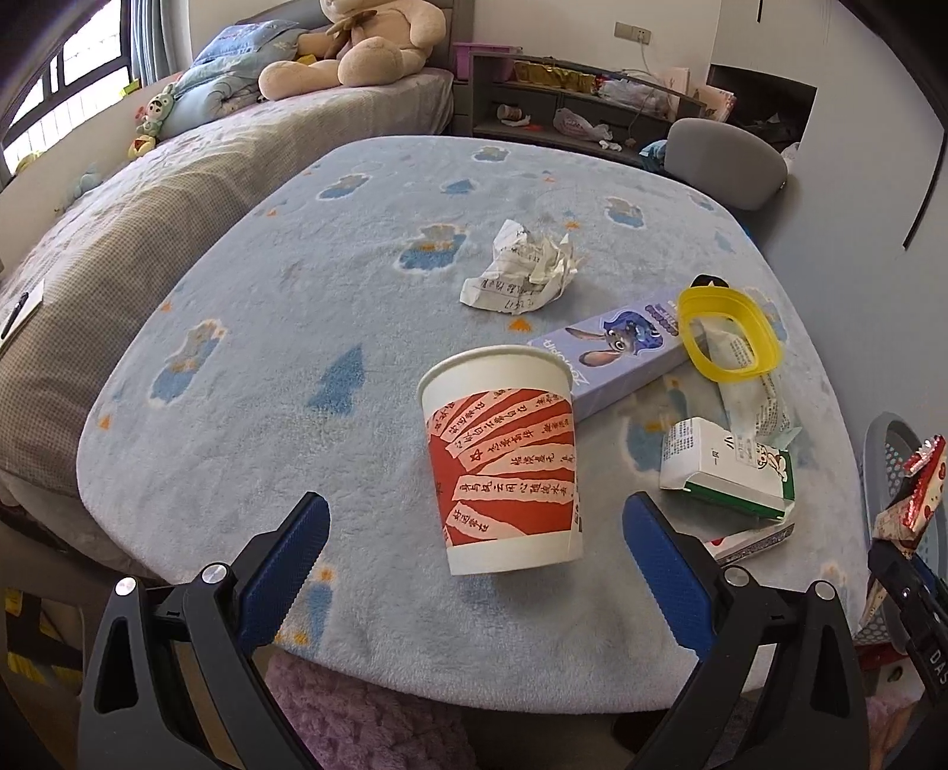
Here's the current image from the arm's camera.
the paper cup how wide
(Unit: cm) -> It's about 5.5 cm across.
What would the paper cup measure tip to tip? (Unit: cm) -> Somewhere around 8.1 cm.
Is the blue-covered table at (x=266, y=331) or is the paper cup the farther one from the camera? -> Looks like the blue-covered table.
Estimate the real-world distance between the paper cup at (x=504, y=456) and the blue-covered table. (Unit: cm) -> It's about 21.0 cm.
